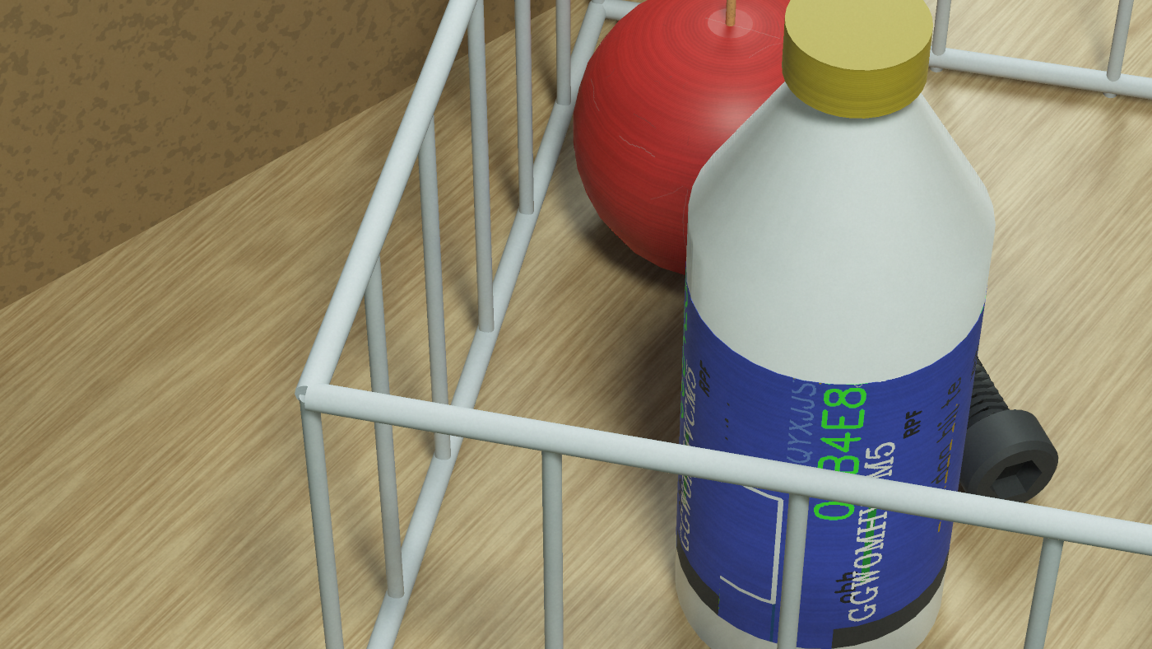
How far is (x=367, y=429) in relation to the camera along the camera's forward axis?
0.756m

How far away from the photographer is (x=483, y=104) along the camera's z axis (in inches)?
28.00

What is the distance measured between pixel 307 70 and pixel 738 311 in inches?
9.19

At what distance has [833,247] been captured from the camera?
0.603 m

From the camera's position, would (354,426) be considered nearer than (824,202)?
No

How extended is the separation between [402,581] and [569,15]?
183 millimetres

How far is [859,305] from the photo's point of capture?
0.606 m

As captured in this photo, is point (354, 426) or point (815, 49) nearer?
point (815, 49)

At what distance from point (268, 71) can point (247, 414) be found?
4.03 inches

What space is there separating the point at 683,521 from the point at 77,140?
0.198 metres

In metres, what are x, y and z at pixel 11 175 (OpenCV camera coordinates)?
(-0.147, -0.039, 0.759)

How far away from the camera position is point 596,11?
0.858 meters

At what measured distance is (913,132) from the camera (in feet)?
1.972

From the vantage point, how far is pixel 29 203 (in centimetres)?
76.9

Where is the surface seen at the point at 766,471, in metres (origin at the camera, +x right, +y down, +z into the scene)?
(0.038, 0.029, 0.575)

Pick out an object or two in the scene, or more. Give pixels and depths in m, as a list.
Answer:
- bottle (831,333): 0.610 m

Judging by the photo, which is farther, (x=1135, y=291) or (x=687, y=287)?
(x=1135, y=291)

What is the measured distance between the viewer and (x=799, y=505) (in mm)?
579
